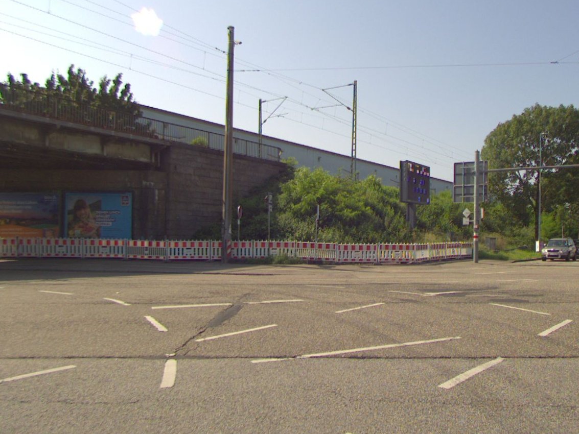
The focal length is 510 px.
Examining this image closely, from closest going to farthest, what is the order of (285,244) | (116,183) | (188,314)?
1. (188,314)
2. (285,244)
3. (116,183)

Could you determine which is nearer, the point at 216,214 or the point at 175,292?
the point at 175,292

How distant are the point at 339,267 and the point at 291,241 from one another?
12.9ft

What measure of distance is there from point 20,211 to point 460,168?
24.9 metres

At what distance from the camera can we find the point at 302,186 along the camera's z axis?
31.0 metres

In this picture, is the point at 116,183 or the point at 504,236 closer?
the point at 116,183

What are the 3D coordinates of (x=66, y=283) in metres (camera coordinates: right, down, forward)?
(-6.15, 1.77, 14.57)

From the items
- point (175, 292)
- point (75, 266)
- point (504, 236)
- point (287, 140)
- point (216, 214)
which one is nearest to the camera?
point (175, 292)

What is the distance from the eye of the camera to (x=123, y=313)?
8854mm

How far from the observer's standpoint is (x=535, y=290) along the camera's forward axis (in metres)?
11.3

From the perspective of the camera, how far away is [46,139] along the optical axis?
24463mm

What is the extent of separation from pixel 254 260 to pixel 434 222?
59.8 ft

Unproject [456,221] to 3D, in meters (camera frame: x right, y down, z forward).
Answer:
(14.26, 0.39, 42.37)

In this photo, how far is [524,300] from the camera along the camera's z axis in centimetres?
965

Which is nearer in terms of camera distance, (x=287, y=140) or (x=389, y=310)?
(x=389, y=310)

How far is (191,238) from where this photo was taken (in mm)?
29585

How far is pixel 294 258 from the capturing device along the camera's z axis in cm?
2591

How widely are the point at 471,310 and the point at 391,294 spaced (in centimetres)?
249

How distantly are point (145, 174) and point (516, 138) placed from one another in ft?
104

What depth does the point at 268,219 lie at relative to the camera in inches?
1153

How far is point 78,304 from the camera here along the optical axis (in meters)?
9.97

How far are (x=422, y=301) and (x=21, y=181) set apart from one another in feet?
83.7

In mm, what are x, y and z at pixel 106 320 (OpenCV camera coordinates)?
(-2875, 1580, 8260)
